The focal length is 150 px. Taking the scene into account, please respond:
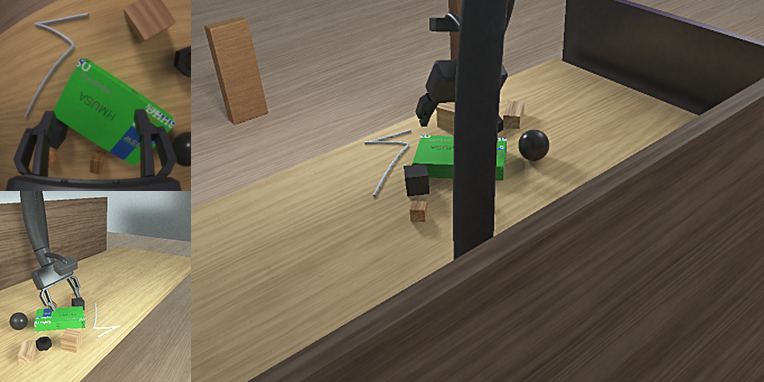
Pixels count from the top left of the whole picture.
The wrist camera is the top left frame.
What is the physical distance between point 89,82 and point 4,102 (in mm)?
217

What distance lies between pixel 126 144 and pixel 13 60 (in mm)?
253

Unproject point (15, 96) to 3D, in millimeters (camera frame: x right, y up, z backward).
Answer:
(-163, -1, -269)

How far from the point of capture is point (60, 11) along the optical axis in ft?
0.671

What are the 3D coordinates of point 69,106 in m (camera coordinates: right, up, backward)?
(-0.038, -0.016, -0.211)

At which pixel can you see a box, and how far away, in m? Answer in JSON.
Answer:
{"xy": [106, 110], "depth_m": 0.199}

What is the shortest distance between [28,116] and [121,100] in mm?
194

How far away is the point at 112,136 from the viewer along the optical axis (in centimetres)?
20.8

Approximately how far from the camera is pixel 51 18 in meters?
0.211

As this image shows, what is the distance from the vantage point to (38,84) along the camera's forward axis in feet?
0.813

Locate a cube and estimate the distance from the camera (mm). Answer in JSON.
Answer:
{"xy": [148, 16], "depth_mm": 141}

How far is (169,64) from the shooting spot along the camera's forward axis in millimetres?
190

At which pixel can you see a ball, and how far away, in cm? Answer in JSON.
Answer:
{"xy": [188, 148], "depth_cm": 16.5}

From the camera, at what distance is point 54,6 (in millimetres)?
204

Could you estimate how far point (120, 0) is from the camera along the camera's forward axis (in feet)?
0.592

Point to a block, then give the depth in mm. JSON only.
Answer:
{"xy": [97, 161], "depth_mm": 230}

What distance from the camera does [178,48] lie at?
0.589ft
